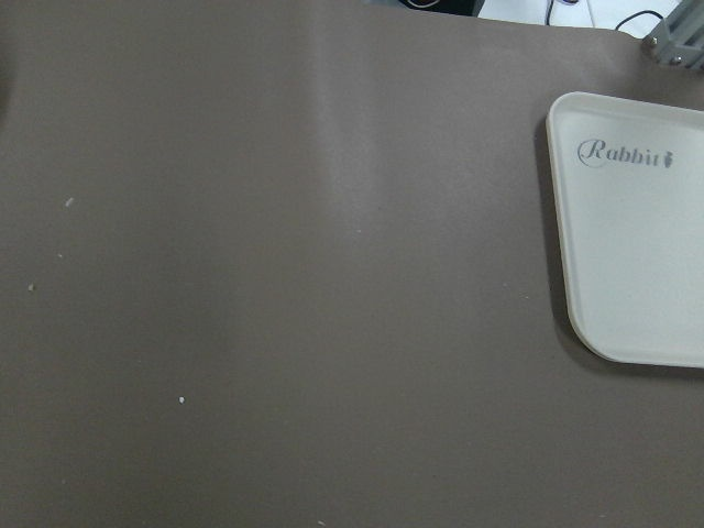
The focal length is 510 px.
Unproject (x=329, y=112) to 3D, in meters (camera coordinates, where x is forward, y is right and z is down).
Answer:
(0.392, -0.018, -0.118)

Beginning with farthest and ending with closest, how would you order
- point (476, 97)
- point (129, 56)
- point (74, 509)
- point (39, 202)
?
point (476, 97)
point (129, 56)
point (39, 202)
point (74, 509)

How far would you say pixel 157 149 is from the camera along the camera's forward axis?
357 millimetres

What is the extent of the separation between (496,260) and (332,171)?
0.14m

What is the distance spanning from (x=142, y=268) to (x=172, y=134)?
0.10 m

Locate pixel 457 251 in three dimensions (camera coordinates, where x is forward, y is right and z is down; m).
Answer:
(0.368, 0.075, -0.011)

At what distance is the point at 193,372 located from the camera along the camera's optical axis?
31.0 cm

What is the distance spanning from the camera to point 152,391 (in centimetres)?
30.2

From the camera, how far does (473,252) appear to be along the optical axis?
1.214 ft

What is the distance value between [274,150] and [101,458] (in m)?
0.23

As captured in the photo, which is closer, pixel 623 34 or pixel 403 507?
pixel 403 507

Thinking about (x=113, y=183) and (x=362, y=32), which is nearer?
(x=113, y=183)

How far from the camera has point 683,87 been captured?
0.47 m

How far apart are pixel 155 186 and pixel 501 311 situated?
25.3 cm

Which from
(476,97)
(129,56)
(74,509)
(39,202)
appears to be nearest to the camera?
(74,509)

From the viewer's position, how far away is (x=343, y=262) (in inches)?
13.82

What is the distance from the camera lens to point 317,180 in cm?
37.0

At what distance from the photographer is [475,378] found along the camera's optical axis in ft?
1.11

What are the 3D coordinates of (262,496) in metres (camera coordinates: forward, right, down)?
(0.292, -0.052, 0.131)

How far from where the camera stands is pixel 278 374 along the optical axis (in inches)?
12.50

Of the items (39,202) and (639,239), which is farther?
(639,239)

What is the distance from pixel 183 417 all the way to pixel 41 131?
0.716 feet

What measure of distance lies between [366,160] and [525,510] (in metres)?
0.26
